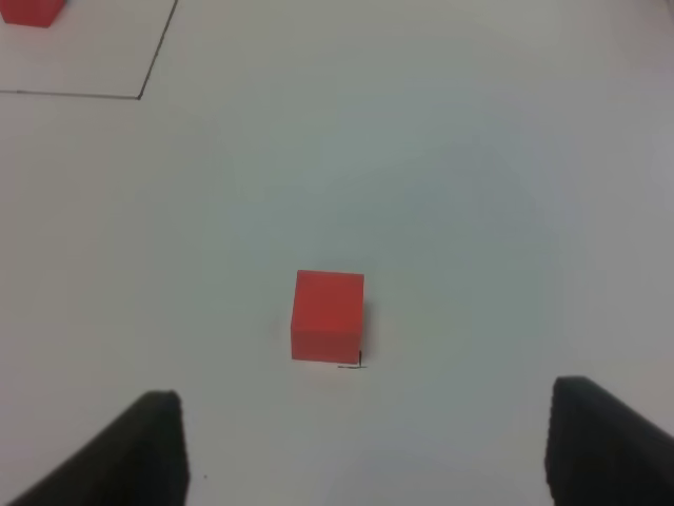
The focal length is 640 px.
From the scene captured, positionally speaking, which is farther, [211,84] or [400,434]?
[211,84]

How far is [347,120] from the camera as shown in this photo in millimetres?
517

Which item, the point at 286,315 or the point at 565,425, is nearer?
the point at 565,425

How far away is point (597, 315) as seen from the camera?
1.374 feet

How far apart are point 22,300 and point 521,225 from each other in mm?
336

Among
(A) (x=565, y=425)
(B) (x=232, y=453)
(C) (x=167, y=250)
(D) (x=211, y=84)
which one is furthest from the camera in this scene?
(D) (x=211, y=84)

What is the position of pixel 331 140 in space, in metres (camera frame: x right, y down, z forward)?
(-0.006, -0.089, 0.502)

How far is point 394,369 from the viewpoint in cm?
38.8

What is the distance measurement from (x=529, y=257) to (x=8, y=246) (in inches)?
13.71

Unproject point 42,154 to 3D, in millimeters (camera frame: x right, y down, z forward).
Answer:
(-218, -73, 476)

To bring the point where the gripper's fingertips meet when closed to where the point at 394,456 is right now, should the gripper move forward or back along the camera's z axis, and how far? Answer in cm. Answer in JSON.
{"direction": "forward", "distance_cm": 23.5}

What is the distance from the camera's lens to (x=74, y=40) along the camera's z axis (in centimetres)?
55.7

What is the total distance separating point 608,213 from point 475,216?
0.324 feet

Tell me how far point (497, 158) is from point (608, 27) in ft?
0.732

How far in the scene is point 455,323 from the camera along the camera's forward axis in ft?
1.344

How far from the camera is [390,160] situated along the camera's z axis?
19.39 inches

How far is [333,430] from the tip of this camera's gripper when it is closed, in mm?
252

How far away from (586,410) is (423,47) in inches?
20.49

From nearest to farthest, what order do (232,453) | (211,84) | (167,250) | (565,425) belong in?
(565,425) < (232,453) < (167,250) < (211,84)

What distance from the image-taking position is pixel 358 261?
43.5cm

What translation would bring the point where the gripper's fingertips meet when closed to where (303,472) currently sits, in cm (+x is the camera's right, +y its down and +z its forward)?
(-2.2, 8.8, 22.6)

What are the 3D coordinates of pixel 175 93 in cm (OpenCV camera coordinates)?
(-13.3, -13.0, 52.4)

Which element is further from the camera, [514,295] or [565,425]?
[514,295]

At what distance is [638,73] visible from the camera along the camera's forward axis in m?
0.576

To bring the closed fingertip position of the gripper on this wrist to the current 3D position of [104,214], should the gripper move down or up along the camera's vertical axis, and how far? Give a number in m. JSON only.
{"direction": "up", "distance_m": 0.057}

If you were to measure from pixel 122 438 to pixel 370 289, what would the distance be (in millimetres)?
329

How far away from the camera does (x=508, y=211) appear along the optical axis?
0.469 meters
